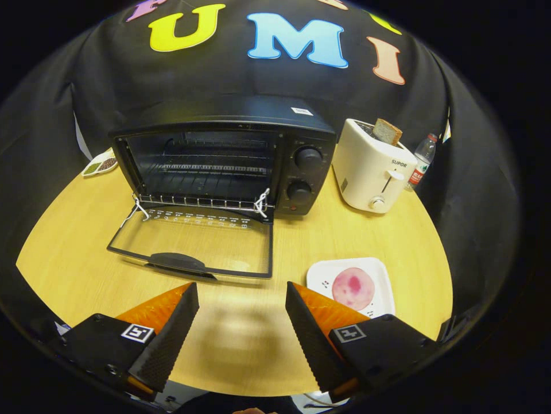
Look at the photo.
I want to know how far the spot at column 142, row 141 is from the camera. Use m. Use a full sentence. The range from the camera to the spot at column 142, row 141 is 0.232 m.
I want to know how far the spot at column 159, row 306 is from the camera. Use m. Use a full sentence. The range from the camera to the spot at column 159, row 306 is 0.082 m.
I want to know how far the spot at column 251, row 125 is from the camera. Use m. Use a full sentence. The range from the camera to the spot at column 251, row 125 is 0.195 m.
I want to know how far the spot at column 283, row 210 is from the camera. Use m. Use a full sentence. The range from the camera to the spot at column 283, row 210 is 0.315 m.
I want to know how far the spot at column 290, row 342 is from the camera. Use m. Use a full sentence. The range from the camera to the spot at column 290, row 342 is 0.173 m.
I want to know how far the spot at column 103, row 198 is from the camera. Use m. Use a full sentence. The range from the camera to the spot at column 103, row 198 is 0.317 m.
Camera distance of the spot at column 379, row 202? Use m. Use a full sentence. The camera sees the spot at column 379, row 202 at a depth of 0.336 m.
